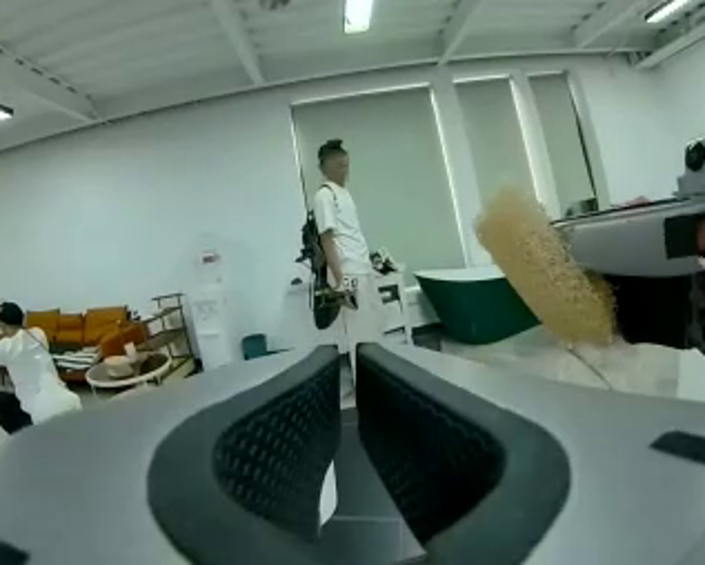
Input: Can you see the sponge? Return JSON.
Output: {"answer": true}
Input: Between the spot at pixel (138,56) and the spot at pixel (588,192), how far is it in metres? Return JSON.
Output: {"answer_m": 5.0}
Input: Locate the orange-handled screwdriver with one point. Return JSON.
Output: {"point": null}
